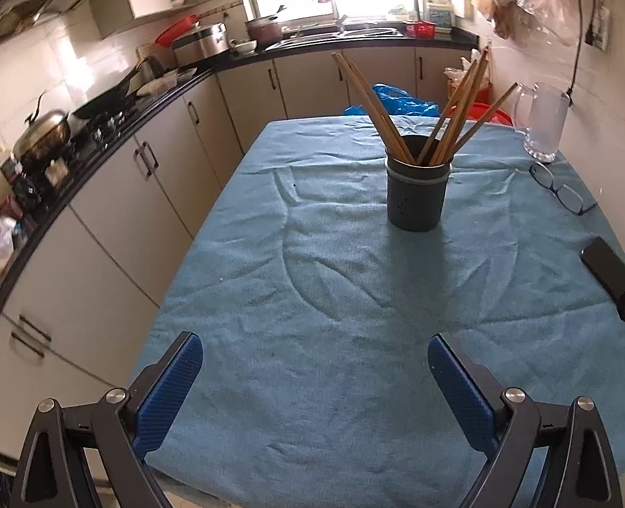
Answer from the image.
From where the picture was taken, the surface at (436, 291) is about 291 millimeters away.
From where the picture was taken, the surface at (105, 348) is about 750 millimeters away.
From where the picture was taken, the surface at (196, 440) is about 220 millimeters away.
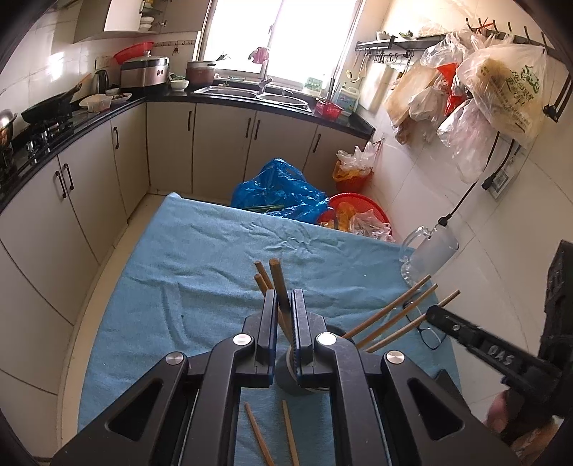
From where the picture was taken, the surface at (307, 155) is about 1300 millimeters away.
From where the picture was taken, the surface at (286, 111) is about 1104 millimeters away.
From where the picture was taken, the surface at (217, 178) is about 1407 millimeters away.
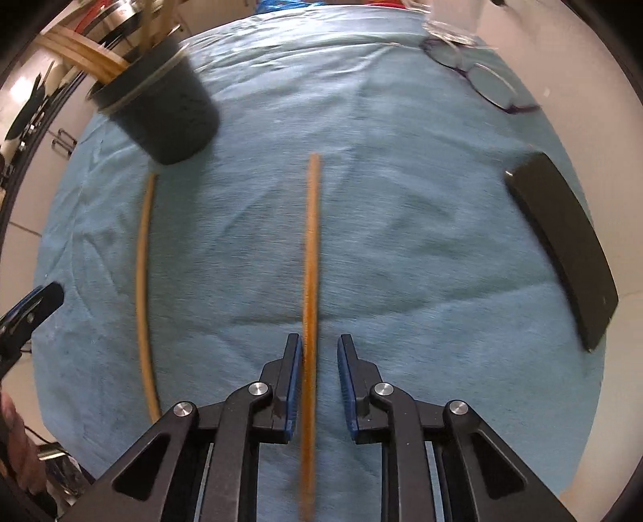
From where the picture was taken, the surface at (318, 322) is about 132 millimeters away.
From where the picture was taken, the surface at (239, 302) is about 138 millimeters away.
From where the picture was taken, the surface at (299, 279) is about 137 millimeters away.
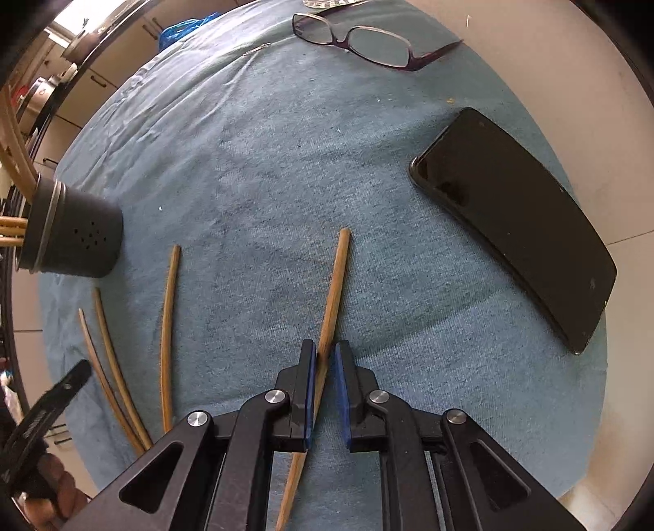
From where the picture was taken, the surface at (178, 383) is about 147 millimeters away.
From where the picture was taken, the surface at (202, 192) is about 153 millimeters away.
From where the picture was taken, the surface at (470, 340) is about 114 millimeters away.
